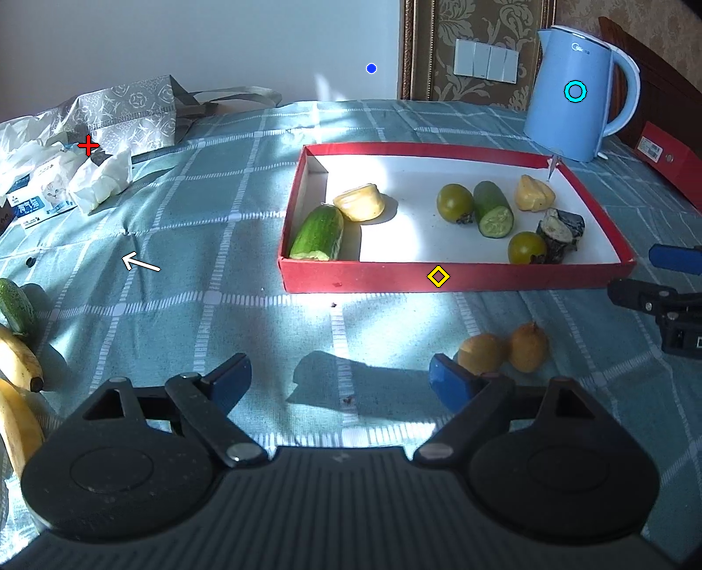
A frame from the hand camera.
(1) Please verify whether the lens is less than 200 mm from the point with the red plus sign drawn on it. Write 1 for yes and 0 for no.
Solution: 0
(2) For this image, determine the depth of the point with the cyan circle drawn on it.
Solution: 364 mm
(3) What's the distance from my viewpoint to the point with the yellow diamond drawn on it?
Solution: 215 mm
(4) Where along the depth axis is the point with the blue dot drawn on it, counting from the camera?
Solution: 635 mm
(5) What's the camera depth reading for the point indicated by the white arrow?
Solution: 264 mm
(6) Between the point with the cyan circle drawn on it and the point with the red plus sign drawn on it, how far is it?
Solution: 802 mm
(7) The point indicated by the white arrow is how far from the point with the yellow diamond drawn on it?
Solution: 278 mm
